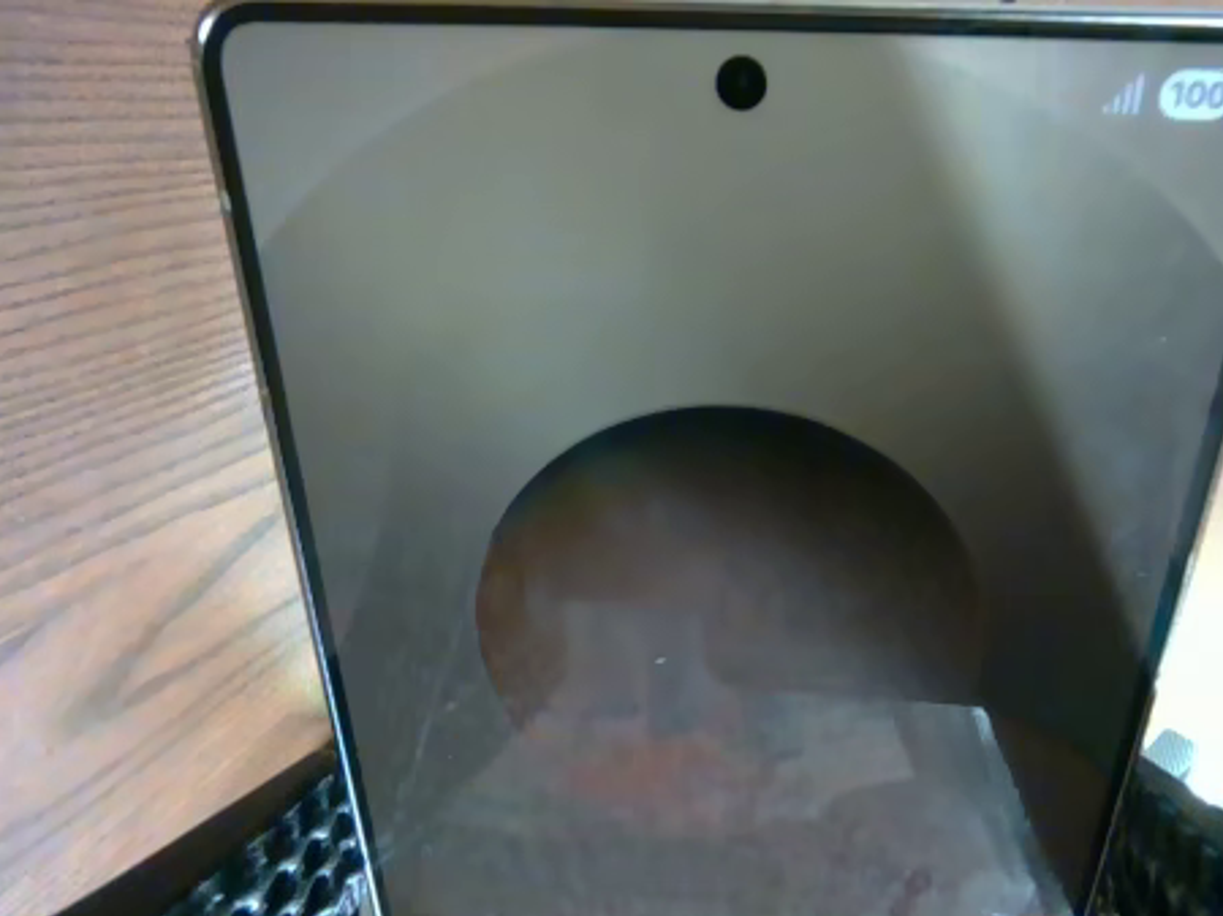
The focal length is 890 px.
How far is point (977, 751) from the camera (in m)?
0.085
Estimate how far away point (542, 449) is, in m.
0.074
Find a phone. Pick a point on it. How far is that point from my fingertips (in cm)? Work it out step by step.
Where the fingertips would meet: at (718, 804), depth ≈ 9.5 cm
Phone: at (754, 294), depth ≈ 6.9 cm
Ahead = object depth − fingertip depth = 6.9 − 9.5 = -2.6 cm
Right of the fingertips ≈ 0.3 cm
Down from the fingertips ≈ -4.9 cm
Distance = √(ahead² + right² + down²) = √((-2.6)² + 0.3² + (-4.9)²) = 5.6 cm
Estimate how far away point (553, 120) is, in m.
0.063
